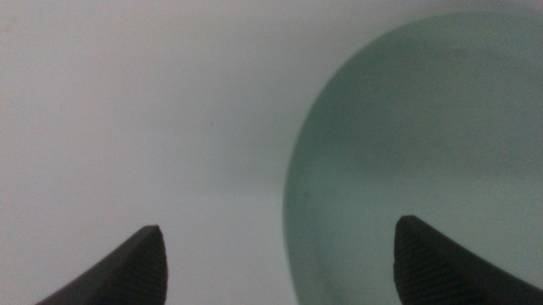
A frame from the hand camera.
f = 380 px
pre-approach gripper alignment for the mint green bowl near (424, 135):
6.6 cm right; 1.3 cm up.
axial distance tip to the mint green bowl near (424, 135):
6.7 cm.
